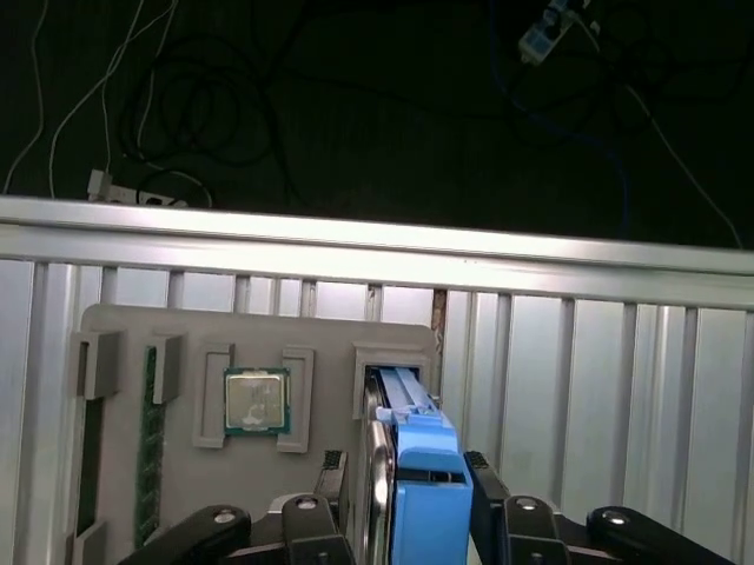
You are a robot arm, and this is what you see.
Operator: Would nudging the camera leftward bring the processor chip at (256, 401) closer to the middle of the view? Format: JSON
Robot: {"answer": "yes"}
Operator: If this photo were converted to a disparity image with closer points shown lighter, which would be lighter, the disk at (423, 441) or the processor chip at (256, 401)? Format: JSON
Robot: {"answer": "the disk"}
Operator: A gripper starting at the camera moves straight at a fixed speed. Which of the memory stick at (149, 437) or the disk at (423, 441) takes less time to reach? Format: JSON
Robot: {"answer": "the disk"}
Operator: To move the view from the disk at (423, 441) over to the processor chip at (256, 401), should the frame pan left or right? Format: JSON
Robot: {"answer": "left"}
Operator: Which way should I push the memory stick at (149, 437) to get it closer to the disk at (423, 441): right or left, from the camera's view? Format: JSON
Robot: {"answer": "right"}
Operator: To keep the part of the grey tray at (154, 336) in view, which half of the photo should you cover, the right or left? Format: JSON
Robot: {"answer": "right"}
